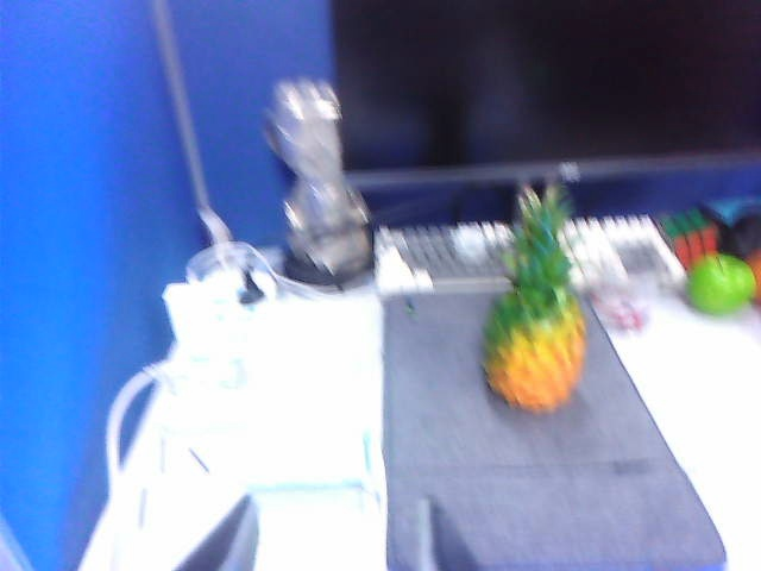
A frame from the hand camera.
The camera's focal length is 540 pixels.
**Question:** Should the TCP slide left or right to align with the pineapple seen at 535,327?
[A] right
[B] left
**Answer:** A

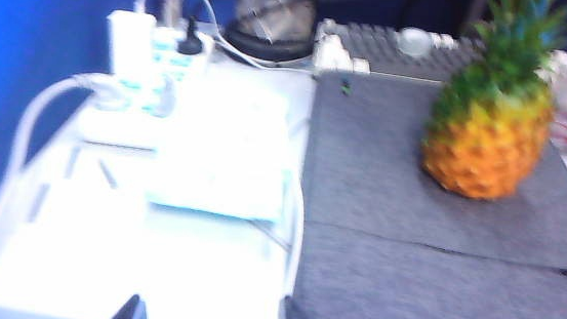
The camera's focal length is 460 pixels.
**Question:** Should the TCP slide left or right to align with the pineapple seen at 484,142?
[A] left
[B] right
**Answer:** B

